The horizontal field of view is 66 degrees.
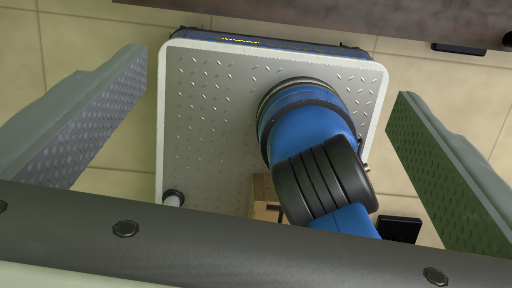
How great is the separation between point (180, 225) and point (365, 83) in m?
0.907

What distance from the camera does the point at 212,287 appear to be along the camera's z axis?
0.064 metres

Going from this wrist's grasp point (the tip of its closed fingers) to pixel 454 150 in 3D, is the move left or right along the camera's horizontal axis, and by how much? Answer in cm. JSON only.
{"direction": "right", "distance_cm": 6.7}

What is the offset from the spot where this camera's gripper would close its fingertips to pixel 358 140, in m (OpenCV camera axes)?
(0.180, 0.022, 0.518)

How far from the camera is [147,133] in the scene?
49.49 inches

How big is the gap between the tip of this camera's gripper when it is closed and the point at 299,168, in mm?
417

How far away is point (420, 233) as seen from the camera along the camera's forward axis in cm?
146.2

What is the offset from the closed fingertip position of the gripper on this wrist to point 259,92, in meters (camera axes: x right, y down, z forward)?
(0.000, -0.093, 0.722)

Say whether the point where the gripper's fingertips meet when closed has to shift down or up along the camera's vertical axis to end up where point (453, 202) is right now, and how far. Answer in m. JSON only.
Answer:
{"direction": "down", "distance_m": 0.048}

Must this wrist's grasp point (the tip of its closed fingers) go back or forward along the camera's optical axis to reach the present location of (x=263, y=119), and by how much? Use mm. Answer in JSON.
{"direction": "forward", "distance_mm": 614}

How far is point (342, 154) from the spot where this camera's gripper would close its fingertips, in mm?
411

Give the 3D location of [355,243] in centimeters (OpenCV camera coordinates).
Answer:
(2.0, 2.0, 7.9)

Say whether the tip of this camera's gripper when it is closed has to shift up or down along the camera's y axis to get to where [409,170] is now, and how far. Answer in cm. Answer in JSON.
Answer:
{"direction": "down", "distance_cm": 4.0}

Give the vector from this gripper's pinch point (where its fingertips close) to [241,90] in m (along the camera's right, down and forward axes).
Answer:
(-0.042, -0.097, 0.719)

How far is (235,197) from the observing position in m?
1.051

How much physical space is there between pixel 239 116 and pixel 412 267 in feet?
2.902

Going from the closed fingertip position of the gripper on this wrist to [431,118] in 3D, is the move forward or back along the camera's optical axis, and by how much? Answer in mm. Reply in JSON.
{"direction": "back", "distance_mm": 33}

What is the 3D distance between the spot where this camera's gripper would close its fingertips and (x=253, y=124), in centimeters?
75.7

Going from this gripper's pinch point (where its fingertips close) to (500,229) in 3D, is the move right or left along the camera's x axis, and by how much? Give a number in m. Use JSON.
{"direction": "right", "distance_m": 0.061}

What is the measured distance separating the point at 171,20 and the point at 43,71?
0.413m
